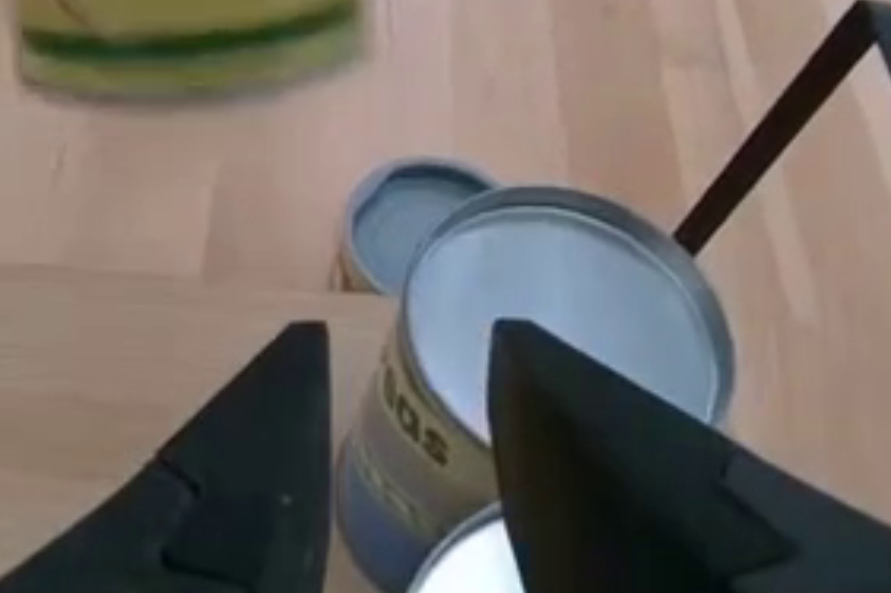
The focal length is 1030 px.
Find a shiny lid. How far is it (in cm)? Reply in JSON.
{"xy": [550, 258], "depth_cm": 21.9}
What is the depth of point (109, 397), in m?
0.28
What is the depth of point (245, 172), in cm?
39.2
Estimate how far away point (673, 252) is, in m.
0.22
